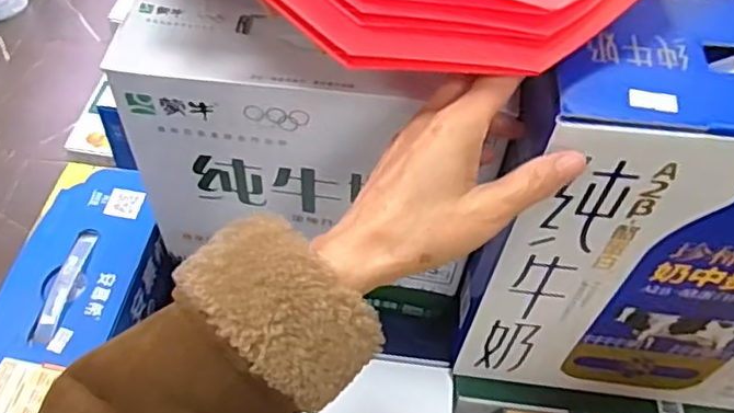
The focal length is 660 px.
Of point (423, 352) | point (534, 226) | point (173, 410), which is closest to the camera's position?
point (173, 410)

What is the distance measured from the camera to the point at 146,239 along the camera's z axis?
56.0cm

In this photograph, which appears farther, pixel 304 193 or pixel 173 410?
pixel 304 193

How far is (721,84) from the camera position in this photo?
0.36m

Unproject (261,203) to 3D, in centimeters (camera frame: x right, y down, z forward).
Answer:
(-8.6, -0.2, 51.4)

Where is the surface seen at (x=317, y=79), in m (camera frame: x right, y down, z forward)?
(-0.034, -0.078, 0.419)

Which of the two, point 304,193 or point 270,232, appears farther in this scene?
point 304,193

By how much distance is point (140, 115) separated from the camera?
0.45 metres

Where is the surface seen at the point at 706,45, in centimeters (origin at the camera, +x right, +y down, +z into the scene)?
(17.5, -8.3, 38.2)

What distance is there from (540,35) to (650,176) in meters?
0.10

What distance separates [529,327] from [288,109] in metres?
0.24

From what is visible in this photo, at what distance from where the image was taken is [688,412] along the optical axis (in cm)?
57.5

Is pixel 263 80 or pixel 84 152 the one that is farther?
pixel 84 152

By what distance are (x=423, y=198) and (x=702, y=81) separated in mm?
158

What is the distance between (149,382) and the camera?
292 mm

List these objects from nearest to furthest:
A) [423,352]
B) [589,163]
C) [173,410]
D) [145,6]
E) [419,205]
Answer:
1. [173,410]
2. [419,205]
3. [589,163]
4. [145,6]
5. [423,352]

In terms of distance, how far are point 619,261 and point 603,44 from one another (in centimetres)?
13.5

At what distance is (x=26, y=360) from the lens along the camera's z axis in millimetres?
472

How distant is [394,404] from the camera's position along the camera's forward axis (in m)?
0.56

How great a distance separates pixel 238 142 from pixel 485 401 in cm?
30.9

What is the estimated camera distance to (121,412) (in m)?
0.29

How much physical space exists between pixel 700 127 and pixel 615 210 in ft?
0.21

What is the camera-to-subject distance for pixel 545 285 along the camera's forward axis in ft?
1.50
